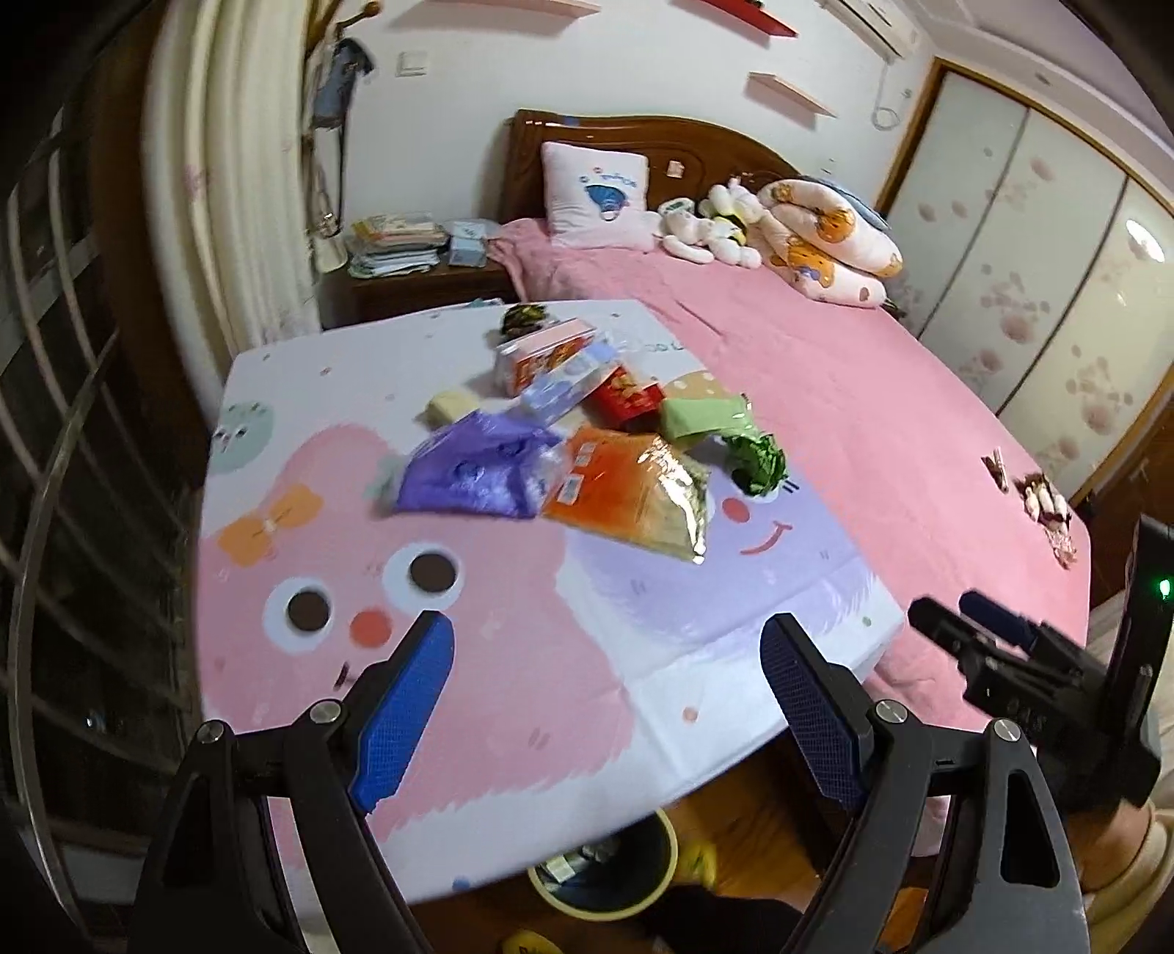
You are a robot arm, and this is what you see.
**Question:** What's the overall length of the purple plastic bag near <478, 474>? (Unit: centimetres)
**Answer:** approx. 13.8 cm

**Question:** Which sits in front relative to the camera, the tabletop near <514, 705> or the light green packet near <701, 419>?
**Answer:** the tabletop

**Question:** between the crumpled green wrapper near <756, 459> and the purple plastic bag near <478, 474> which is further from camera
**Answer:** the crumpled green wrapper

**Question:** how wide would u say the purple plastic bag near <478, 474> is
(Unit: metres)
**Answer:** approx. 0.096 m

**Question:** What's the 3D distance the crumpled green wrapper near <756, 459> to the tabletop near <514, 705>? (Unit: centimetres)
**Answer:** approx. 36.6 cm

